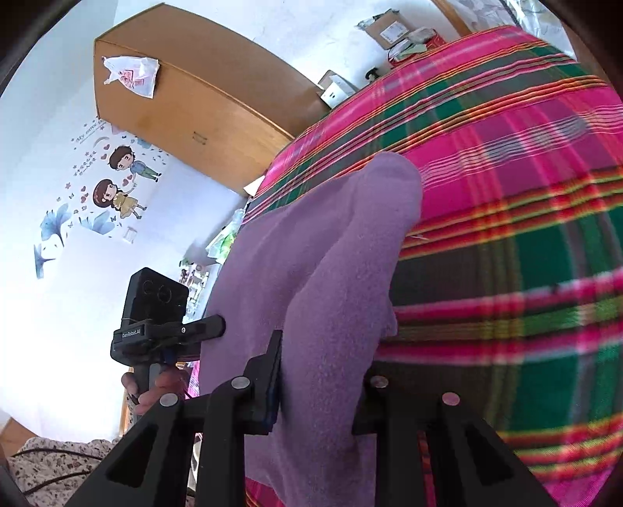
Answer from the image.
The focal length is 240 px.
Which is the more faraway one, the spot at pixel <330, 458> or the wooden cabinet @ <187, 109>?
the wooden cabinet @ <187, 109>
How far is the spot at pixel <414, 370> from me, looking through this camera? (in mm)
117mm
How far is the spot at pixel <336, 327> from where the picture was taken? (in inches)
3.3in
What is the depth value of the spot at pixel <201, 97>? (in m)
0.869m
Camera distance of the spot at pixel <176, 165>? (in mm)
1431mm
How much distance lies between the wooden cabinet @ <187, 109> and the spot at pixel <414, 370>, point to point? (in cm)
145.1cm
